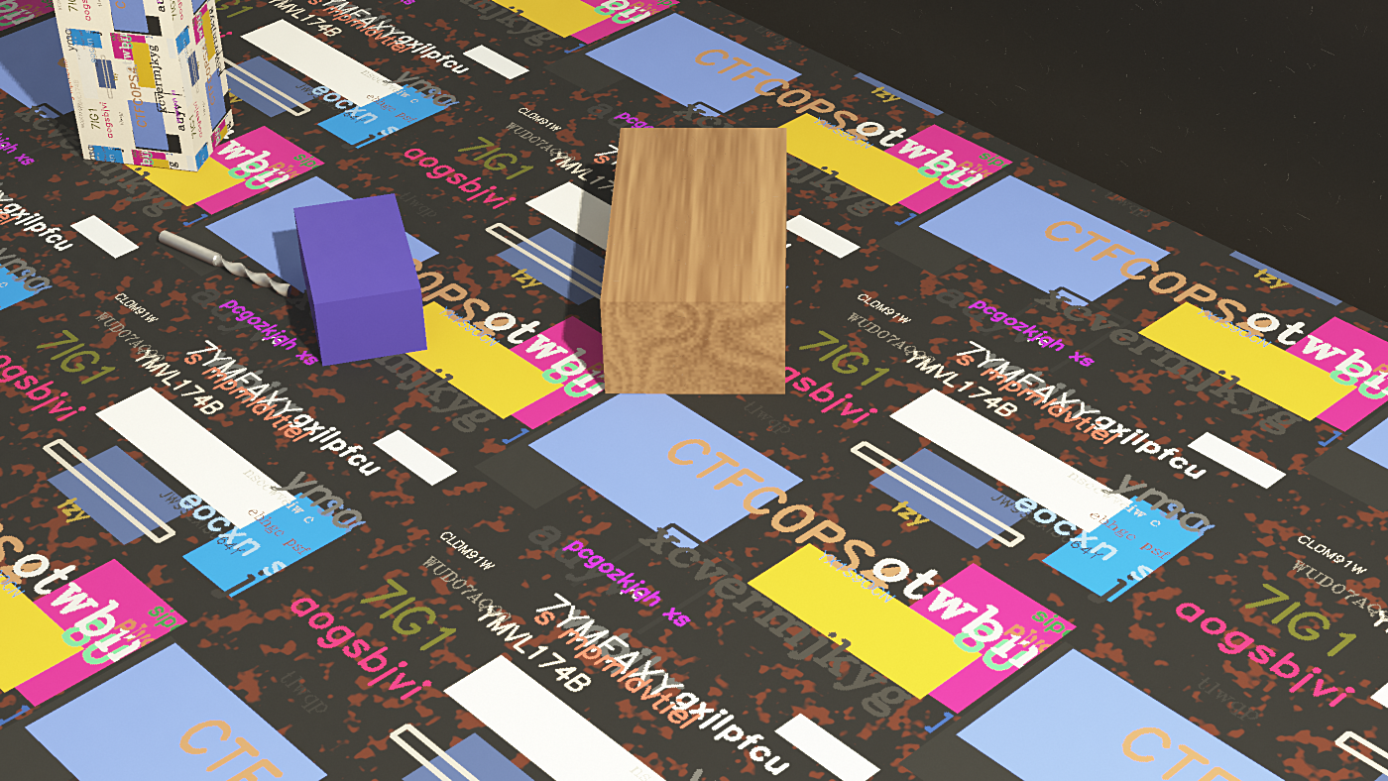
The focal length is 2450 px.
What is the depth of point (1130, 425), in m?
0.797
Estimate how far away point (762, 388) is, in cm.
81.4
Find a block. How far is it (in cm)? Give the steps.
Pixel: (696, 263)
Opposite edges: (605, 261), (785, 261)
Size in the image = 785 - 605 = 180 px
Physical size ≈ 6.0 cm
Distance = focal length × physical size / size in the image = 2450 × 6.0 / 180 = 81.7 cm
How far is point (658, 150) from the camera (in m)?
0.872
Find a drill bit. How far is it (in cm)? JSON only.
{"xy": [220, 262], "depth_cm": 88.2}
